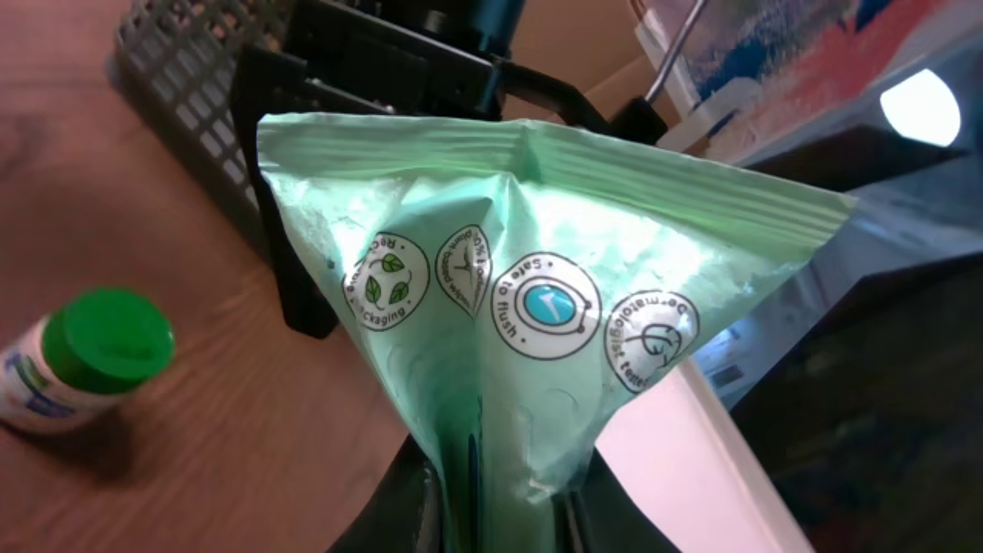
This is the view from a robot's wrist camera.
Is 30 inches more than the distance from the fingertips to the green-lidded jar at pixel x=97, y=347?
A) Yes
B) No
A) Yes
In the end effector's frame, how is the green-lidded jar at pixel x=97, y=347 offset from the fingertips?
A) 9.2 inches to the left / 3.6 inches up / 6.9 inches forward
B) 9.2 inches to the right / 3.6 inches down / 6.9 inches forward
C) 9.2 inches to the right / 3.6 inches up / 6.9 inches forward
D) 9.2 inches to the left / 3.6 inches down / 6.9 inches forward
D) 9.2 inches to the left / 3.6 inches down / 6.9 inches forward
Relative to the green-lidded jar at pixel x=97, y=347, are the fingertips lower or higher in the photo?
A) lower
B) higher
A) lower
